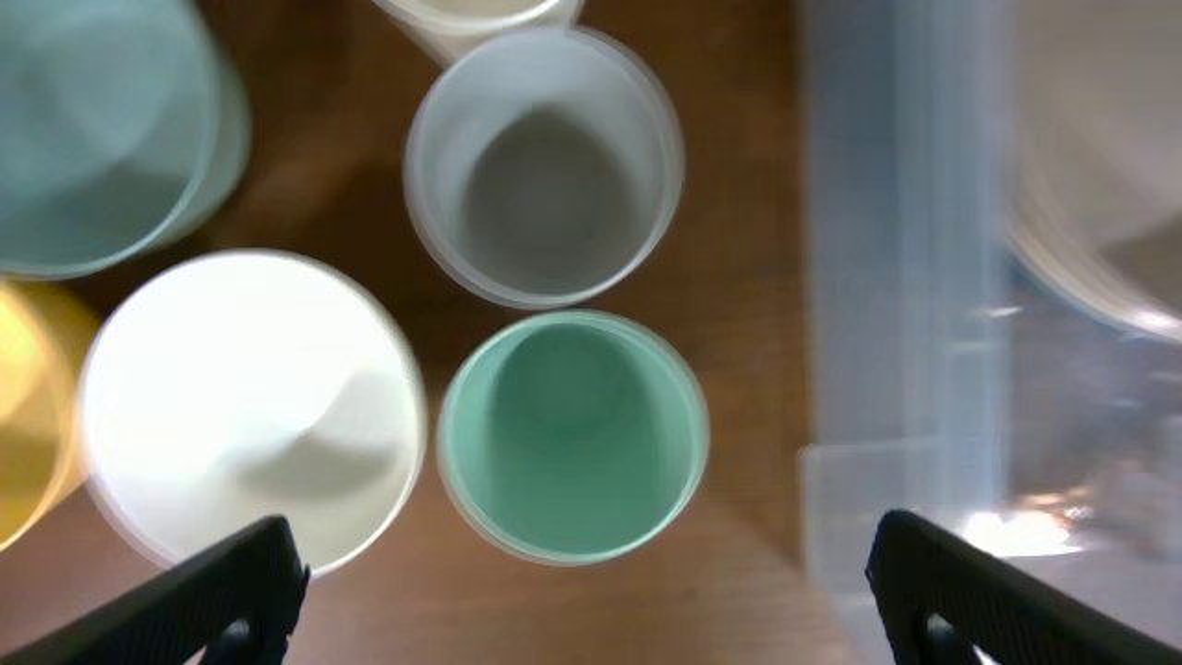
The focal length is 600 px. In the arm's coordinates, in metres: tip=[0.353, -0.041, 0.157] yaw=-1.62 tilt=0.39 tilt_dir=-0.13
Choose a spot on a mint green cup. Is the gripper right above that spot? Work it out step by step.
Mint green cup: at (573, 418)
Spot straight below the gripper: (579, 389)
Offset right in the image ≈ -0.002 m
Offset up in the image ≈ -0.013 m
Image right, in the arm's axes = (cos(yaw), sin(yaw)) = (cos(-1.62), sin(-1.62)) = (-0.049, -0.999)
Image up, in the arm's axes = (-sin(yaw), cos(yaw)) = (0.999, -0.049)
Move = offset right · image right + offset up · image up = -0.002 · (-0.049, -0.999) + (-0.013) · (0.999, -0.049) = (-0.013, 0.003) m
Target = tip + move = (0.353, -0.041) + (-0.013, 0.003) = (0.340, -0.038) m
Distance to move = √((-0.013)² + 0.003²) = 0.013 m
Lined up (within 0.02 m)? 0.013 < 0.02, so yes
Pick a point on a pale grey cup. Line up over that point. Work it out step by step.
Pale grey cup: at (543, 146)
Spot straight below the gripper: (579, 389)
Offset right in the image ≈ -0.015 m
Offset up in the image ≈ 0.101 m
Image right, in the arm's axes = (cos(yaw), sin(yaw)) = (cos(-1.62), sin(-1.62)) = (-0.049, -0.999)
Image up, in the arm's axes = (-sin(yaw), cos(yaw)) = (0.999, -0.049)
Move = offset right · image right + offset up · image up = -0.015 · (-0.049, -0.999) + 0.101 · (0.999, -0.049) = (0.102, 0.010) m
Target = tip + move = (0.353, -0.041) + (0.102, 0.010) = (0.455, -0.031) m
Distance to move = √(0.102² + 0.010²) = 0.102 m
Already lined up (within 0.02 m)? 0.102 ≥ 0.02, so no
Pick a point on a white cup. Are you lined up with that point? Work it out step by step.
White cup: at (252, 403)
Spot straight below the gripper: (579, 389)
Offset right in the image ≈ -0.138 m
Offset up in the image ≈ -0.007 m
Image right, in the arm's axes = (cos(yaw), sin(yaw)) = (cos(-1.62), sin(-1.62)) = (-0.049, -0.999)
Image up, in the arm's axes = (-sin(yaw), cos(yaw)) = (0.999, -0.049)
Move = offset right · image right + offset up · image up = -0.138 · (-0.049, -0.999) + (-0.007) · (0.999, -0.049) = (0.000, 0.138) m
Target = tip + move = (0.353, -0.041) + (0.000, 0.138) = (0.353, 0.097) m
Distance to move = √(0.000² + 0.138²) = 0.138 m
Lined up (within 0.02 m)? 0.138 ≥ 0.02, so no
